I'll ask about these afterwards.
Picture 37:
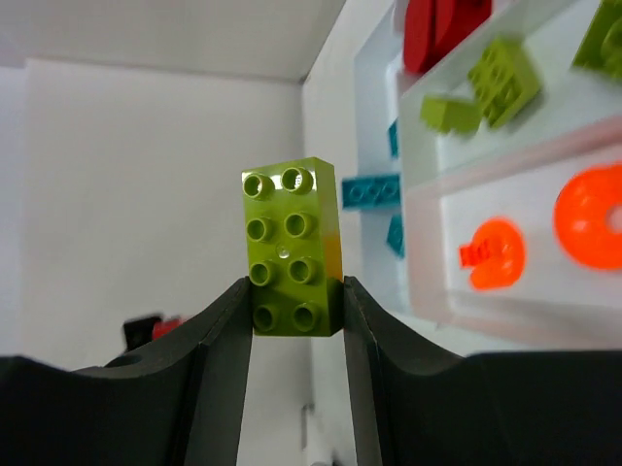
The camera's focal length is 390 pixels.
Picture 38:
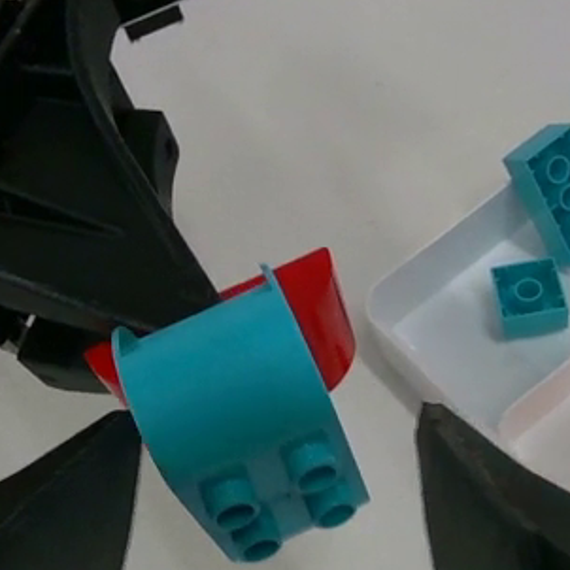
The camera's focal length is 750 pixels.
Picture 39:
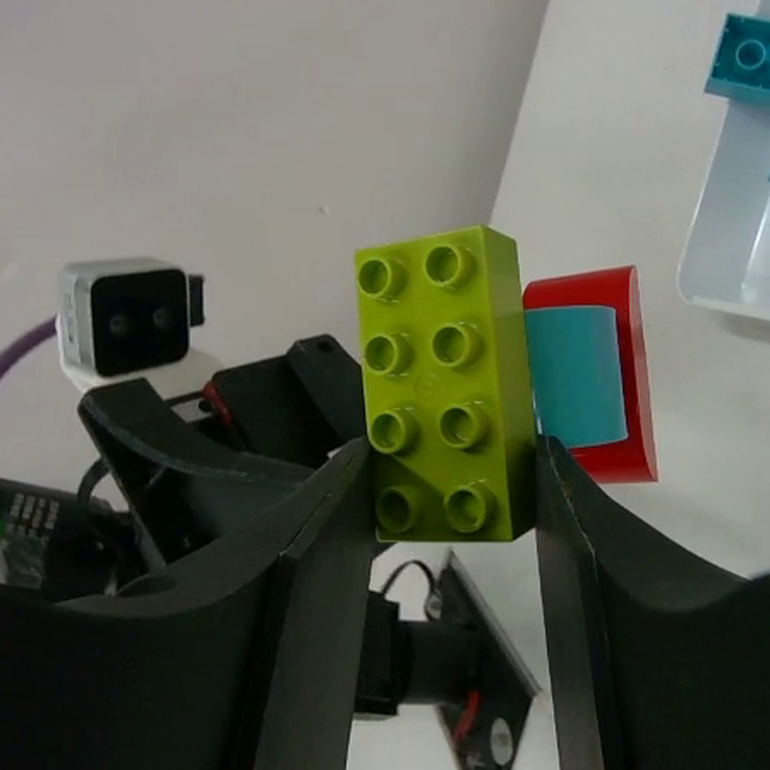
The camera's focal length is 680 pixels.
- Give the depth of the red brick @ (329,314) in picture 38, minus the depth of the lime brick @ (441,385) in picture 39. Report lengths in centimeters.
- 4.2cm
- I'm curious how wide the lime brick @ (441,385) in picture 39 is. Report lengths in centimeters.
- 3.4cm
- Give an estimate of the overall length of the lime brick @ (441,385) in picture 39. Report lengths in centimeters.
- 6.0cm
